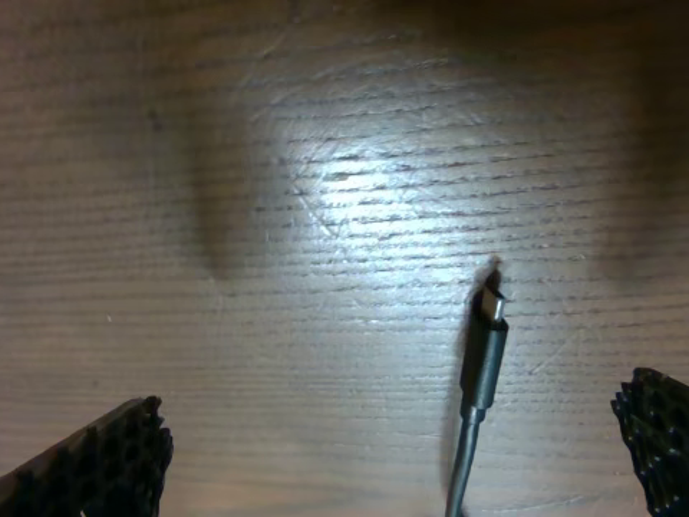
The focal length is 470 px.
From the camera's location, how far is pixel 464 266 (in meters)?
0.11

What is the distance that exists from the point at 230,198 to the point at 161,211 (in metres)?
0.02

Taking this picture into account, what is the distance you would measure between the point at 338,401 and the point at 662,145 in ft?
0.35

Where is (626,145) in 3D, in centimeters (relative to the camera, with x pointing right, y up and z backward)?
(5.4, 2.2, -8.6)

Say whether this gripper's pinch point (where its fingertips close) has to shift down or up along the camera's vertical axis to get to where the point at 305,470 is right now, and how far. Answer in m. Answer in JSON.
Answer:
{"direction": "down", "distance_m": 0.040}

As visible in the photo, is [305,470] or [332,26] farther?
[305,470]

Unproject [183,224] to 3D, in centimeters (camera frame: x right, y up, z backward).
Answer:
(-3.7, 0.8, -11.0)

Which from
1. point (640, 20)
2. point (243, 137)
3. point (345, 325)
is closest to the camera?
point (640, 20)

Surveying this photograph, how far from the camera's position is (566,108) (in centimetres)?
8.3

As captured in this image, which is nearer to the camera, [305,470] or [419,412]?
[419,412]

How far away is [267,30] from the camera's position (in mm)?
83

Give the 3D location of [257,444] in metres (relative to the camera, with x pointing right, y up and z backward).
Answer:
(-0.029, -0.062, -0.159)

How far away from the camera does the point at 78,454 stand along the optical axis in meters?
0.08

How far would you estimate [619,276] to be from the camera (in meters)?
0.10

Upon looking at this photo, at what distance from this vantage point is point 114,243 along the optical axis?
0.12 meters

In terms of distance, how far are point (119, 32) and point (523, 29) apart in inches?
2.85

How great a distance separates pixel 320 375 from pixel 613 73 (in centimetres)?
10.2

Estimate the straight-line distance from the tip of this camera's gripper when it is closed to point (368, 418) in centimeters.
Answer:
5.1

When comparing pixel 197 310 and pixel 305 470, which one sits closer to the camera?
pixel 197 310

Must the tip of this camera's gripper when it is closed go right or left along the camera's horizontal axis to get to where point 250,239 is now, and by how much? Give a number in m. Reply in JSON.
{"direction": "left", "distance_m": 0.028}

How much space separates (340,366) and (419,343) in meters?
0.02

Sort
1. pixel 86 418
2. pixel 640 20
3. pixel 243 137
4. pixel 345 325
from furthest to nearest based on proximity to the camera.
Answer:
pixel 86 418 → pixel 345 325 → pixel 243 137 → pixel 640 20

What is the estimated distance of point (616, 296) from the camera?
106mm

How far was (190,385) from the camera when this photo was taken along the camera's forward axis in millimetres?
144

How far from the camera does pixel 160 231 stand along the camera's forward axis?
112 millimetres

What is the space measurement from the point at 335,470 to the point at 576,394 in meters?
0.09

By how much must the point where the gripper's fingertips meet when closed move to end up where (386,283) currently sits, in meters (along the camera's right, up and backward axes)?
(0.004, 0.028, -0.018)
